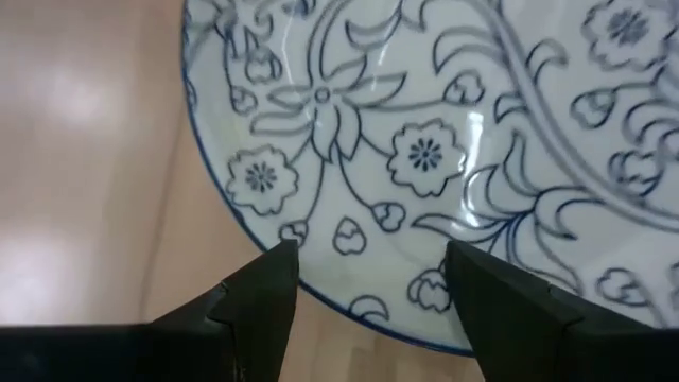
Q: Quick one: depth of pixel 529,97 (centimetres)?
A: 10.9
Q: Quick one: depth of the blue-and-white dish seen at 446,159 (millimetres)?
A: 112
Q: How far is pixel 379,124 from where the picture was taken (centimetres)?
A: 11.6
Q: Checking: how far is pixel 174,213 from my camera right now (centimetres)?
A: 15.5
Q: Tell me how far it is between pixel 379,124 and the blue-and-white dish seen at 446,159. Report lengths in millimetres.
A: 25
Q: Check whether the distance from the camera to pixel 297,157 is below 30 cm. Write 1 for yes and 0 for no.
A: 1
